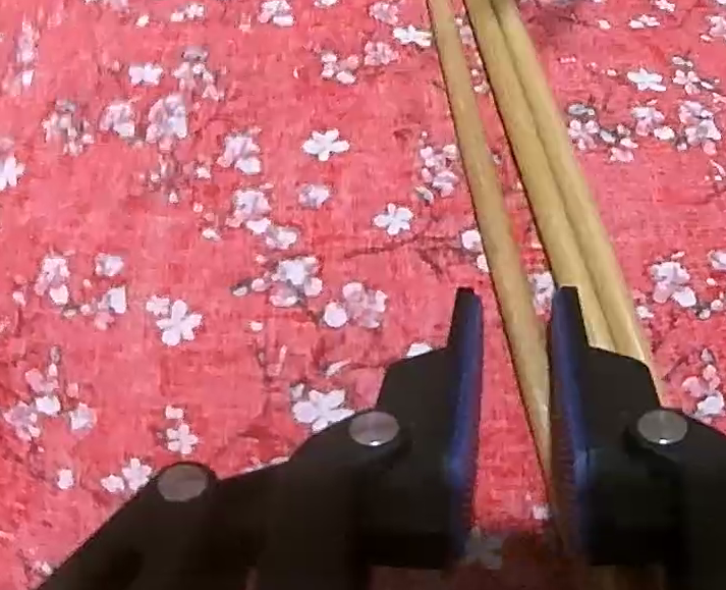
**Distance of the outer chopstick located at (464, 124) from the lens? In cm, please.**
15.3 centimeters

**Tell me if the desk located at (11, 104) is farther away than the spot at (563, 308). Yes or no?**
yes

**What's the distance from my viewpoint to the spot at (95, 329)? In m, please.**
0.134 meters

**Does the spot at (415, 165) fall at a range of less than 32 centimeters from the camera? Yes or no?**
yes

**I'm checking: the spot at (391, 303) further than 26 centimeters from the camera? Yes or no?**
no

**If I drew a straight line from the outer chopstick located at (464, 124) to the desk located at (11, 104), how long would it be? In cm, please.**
13.5 centimeters

